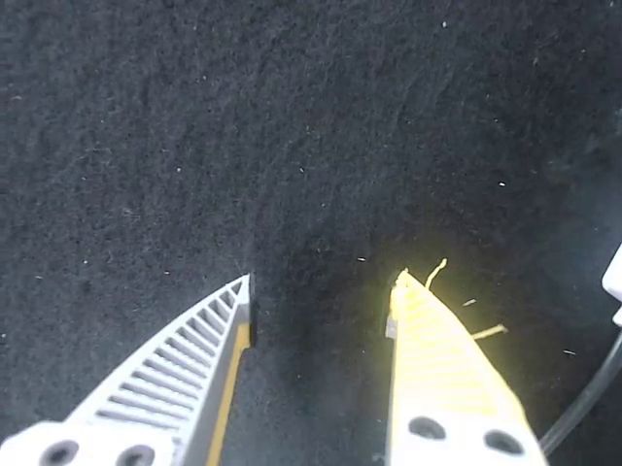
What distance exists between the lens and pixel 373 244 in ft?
0.476

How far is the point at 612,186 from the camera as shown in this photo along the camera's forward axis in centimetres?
14.6

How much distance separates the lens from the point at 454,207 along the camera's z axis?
0.479ft

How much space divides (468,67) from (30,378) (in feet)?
0.583

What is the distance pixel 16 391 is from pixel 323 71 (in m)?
0.147

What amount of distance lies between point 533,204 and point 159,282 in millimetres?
125

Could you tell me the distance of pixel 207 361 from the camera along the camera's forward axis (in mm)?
89

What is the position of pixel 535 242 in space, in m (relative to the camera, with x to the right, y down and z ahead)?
(0.078, 0.005, 0.145)

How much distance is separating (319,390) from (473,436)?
7.6 centimetres

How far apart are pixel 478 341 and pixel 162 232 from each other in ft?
0.360

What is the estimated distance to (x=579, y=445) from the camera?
142 mm

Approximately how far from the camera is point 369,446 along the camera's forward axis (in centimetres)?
14.3

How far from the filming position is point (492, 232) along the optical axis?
14.6 cm

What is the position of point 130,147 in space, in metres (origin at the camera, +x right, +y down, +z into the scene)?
(-0.056, -0.027, 0.149)

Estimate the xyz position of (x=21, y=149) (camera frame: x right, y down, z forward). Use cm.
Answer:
(-9.3, -2.6, 14.9)

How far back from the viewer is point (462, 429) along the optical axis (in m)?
0.075

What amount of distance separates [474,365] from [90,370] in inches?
4.69

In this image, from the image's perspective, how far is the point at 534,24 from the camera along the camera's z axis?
14.7cm
